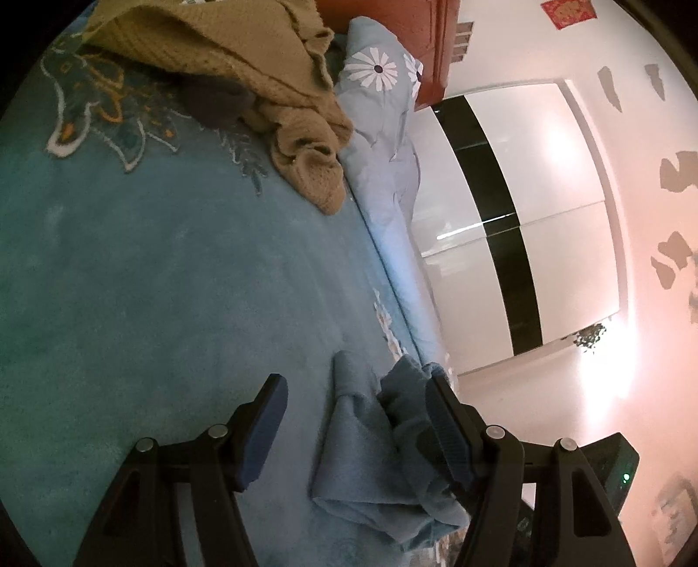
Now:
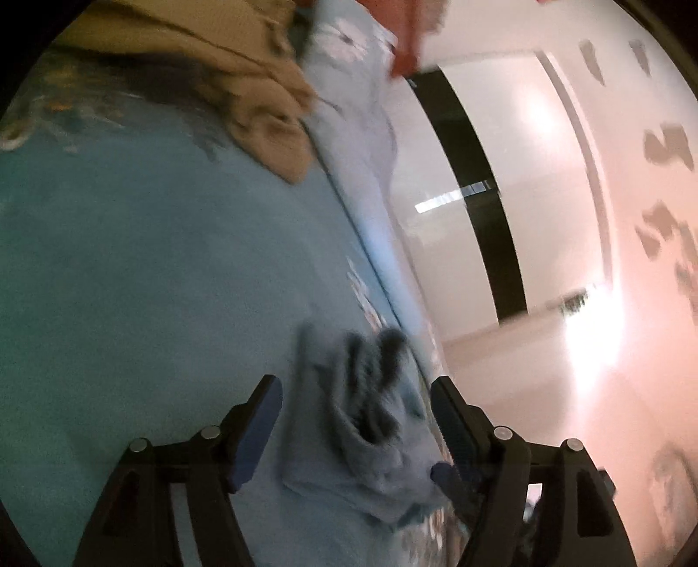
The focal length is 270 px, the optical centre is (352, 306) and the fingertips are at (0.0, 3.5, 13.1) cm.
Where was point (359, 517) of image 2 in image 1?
[375, 535]
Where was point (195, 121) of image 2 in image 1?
[241, 147]
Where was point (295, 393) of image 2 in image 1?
[327, 417]
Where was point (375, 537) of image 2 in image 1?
[386, 555]
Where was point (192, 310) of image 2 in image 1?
[227, 331]
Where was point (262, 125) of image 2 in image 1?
[304, 156]
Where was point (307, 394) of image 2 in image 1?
[338, 420]
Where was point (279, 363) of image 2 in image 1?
[312, 387]
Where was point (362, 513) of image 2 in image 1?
[379, 531]
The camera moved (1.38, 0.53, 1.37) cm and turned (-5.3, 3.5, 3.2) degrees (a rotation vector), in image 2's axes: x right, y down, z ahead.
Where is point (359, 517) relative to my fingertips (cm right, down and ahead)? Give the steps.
Same point in image 1: (375, 535)
Lens distortion: too large to triangulate
Depth by eye: about 16.8 cm
Right of the camera: about 0.6 cm
Down from the camera: about 16.8 cm
Offset = (right, down, depth) - fingertips = (0.6, 16.8, 16.8) - (0.0, 3.5, 13.1) = (0.6, 13.3, 3.7) cm
If I closed now, would that point be between the fingertips? no
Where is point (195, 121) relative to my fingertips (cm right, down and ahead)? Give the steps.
Same point in image 1: (241, 147)
Lens distortion: too large to triangulate
Depth by eye: about 15.3 cm
Right of the camera: about -12.8 cm
Down from the camera: about -15.1 cm
Offset = (right, down, depth) - fingertips = (-12.8, -15.1, 15.3) - (0.0, 3.5, 13.1) = (-12.8, -18.6, 2.2) cm
If I closed now, would that point be between the fingertips? no
